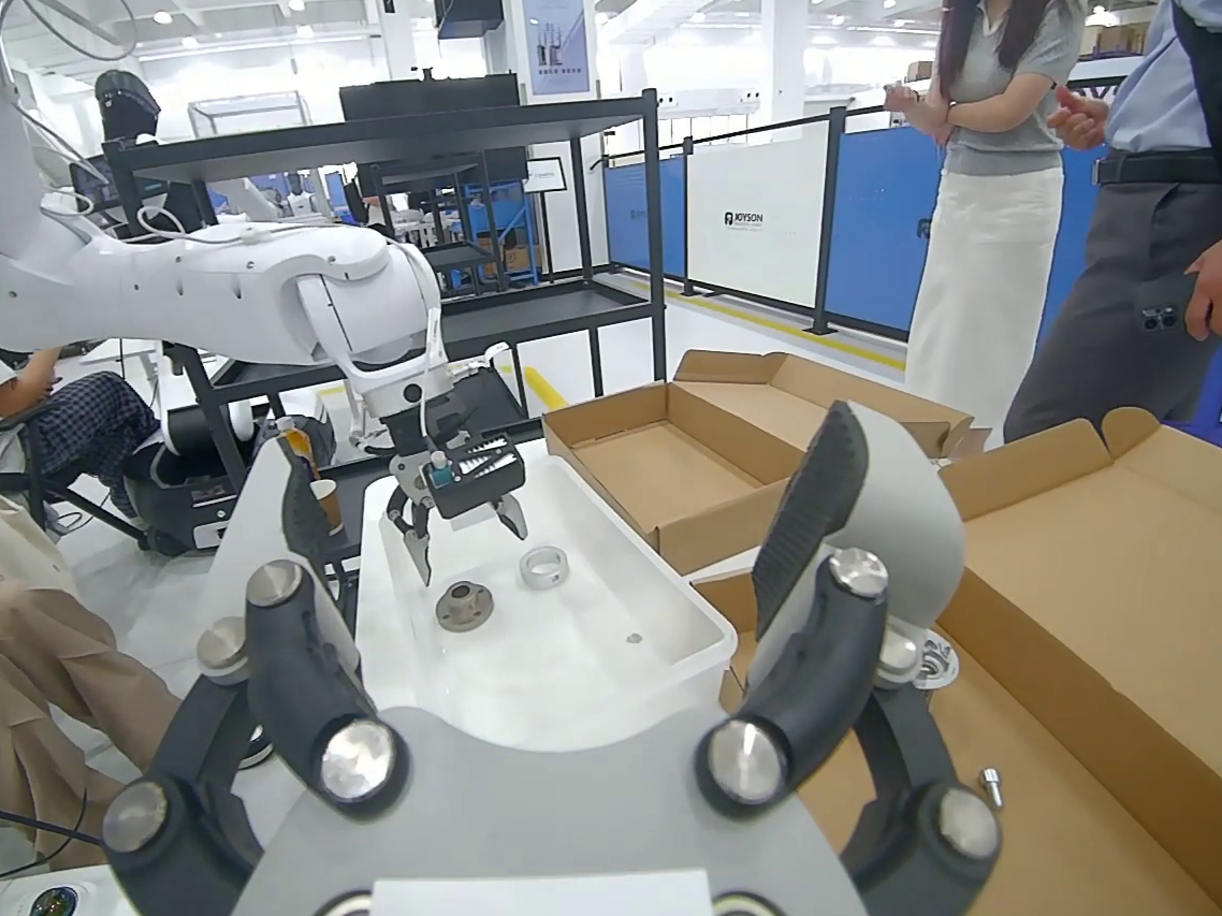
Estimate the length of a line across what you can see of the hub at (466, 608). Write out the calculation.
Real size ≈ 5.2 cm
Edges: (439, 599), (490, 616)
Size in pixels = √((490 − 439)² + (616 − 599)²) = 54 px
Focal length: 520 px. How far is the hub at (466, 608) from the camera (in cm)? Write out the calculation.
Distance from the camera = focal length × real size / size in pixels = 520 × 5.2 / 54 = 50.1 cm
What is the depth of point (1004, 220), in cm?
108.5
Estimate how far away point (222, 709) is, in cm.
7.5
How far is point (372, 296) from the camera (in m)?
0.40
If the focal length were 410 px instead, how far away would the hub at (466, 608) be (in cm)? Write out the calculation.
Distance from the camera = focal length × real size / size in pixels = 410 × 5.2 / 54 = 39.5 cm
